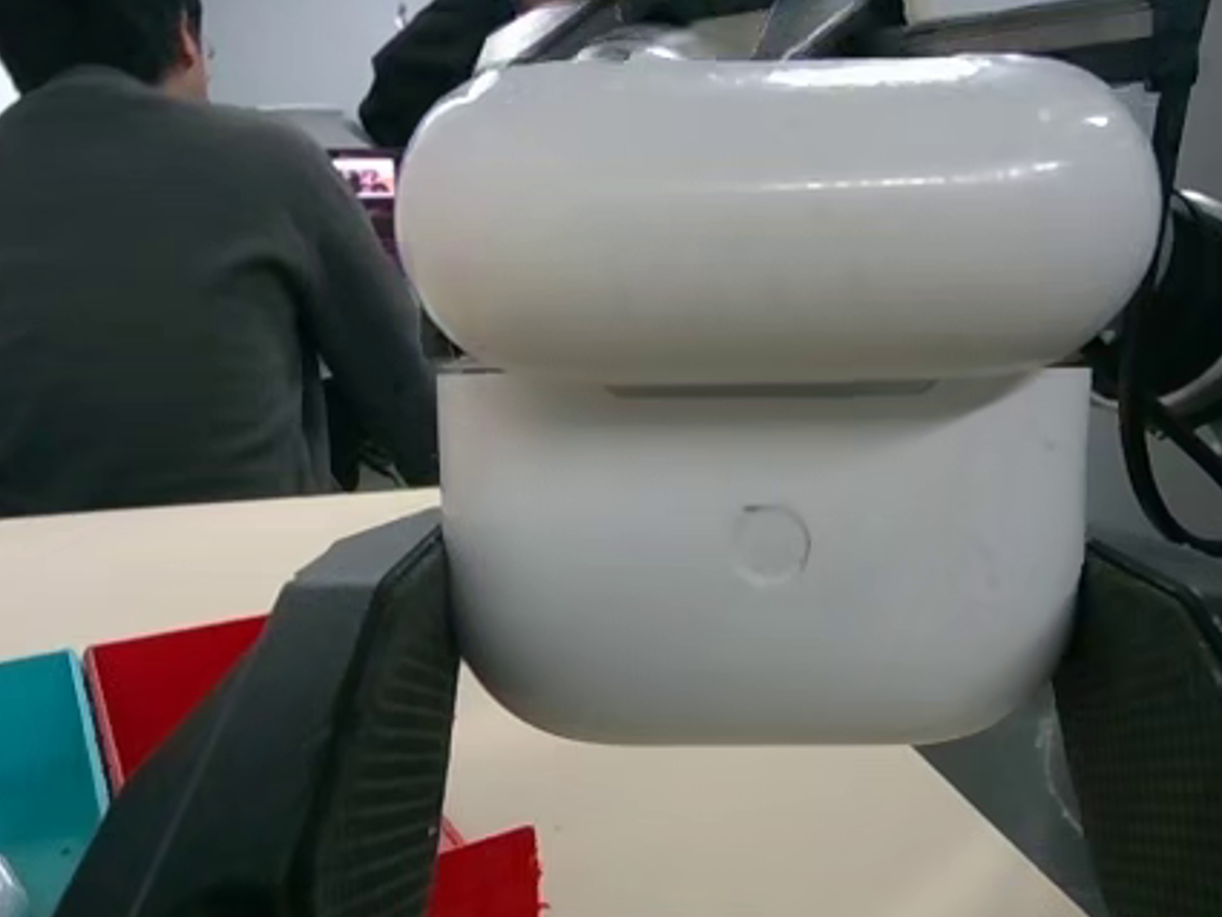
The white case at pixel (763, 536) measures 5 cm across.
